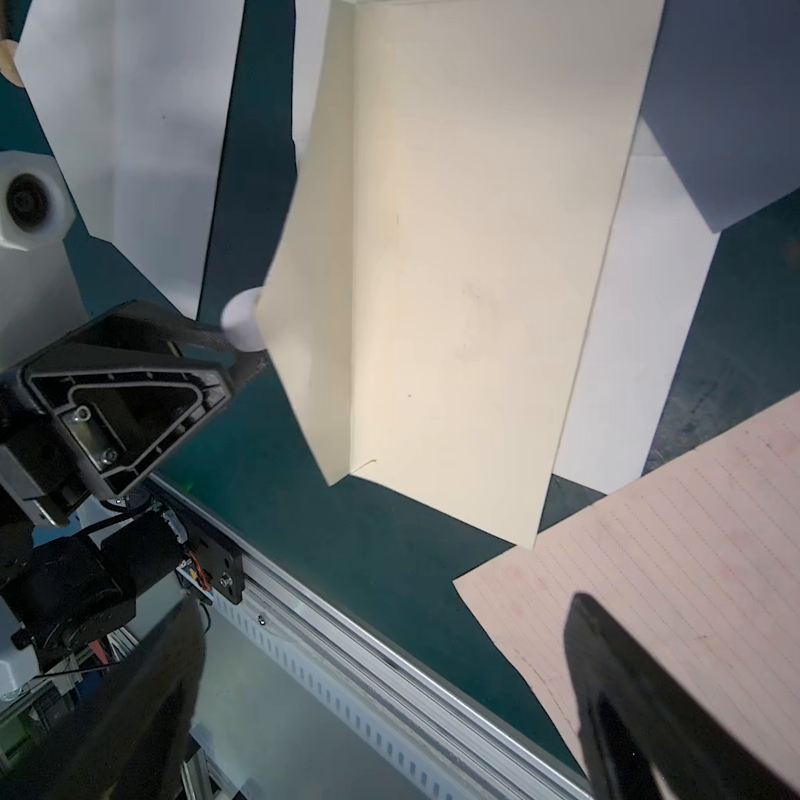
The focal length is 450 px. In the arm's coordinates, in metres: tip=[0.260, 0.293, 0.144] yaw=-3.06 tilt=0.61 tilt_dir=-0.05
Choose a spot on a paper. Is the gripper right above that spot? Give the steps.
Paper: pixel (478, 101)
Spot straight below the gripper: (554, 396)
Error right in the image ≈ -0.045 m
Error up in the image ≈ 0.108 m
Image right, in the arm's axes = (cos(yaw), sin(yaw)) = (cos(-3.06), sin(-3.06)) = (-0.997, -0.082)
Image up, in the arm's axes = (-sin(yaw), cos(yaw)) = (0.082, -0.997)
Move = error right * image right + error up * image up = -0.045 * (-0.997, -0.082) + 0.108 * (0.082, -0.997) = (0.054, -0.104) m
New position = tip + move = (0.260, 0.293) + (0.054, -0.104) = (0.314, 0.189) m
Length of the move = sqrt(0.054^2 + (-0.104)^2) = 0.117 m
Lined up (within 0.02 m)? 0.117 >= 0.02, so no
